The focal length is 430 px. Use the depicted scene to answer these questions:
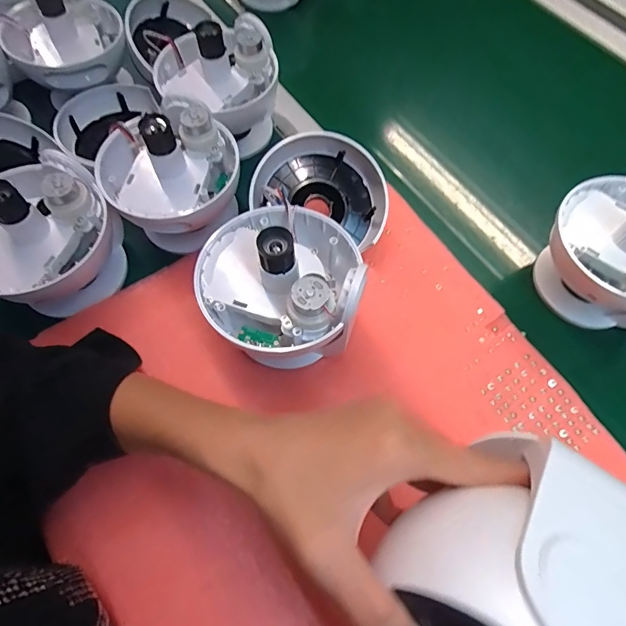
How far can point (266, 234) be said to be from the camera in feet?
0.897

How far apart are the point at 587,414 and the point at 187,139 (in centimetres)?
39.9

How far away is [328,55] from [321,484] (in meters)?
0.632

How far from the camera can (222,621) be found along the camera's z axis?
0.284m

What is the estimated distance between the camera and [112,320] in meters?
0.376

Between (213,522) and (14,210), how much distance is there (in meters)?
0.263

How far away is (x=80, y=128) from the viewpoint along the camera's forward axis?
1.463ft

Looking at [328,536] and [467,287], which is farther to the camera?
[467,287]

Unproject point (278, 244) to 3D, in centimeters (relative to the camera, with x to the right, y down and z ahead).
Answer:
(-2.2, -4.5, 27.5)

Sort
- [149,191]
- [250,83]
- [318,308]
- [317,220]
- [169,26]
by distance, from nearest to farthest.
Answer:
[318,308]
[317,220]
[149,191]
[250,83]
[169,26]

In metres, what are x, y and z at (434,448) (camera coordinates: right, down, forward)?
(0.052, 0.058, 0.183)

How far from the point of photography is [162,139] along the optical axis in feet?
1.095

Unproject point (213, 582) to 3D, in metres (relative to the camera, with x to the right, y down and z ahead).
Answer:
(-0.067, 0.183, 0.293)

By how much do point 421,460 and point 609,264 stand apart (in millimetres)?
266

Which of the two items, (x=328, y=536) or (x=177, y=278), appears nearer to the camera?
(x=328, y=536)

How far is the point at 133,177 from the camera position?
14.45 inches

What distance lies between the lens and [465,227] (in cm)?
42.9

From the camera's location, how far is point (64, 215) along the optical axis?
337 millimetres

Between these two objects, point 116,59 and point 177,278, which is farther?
point 116,59

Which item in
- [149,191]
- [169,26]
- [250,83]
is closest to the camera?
[149,191]

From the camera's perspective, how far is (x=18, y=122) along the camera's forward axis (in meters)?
0.408

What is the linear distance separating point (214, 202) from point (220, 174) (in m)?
0.050

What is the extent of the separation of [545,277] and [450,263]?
9.5 centimetres
